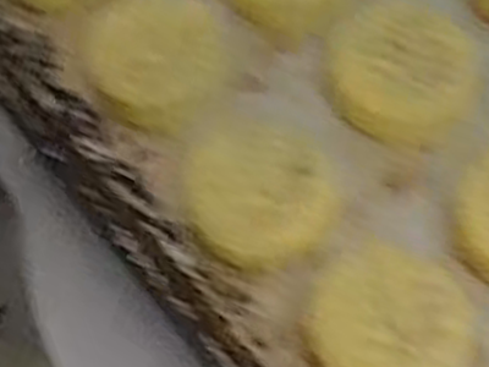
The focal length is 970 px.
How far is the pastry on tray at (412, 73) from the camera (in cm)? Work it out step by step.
Edge pixels: (326, 73), (479, 73)
Physical span ~ 7.4 cm
Apparent span = 479 - 326 = 153 px
Distance from the camera = focal length * physical span / apparent span = 970 * 7.4 / 153 = 46.9 cm
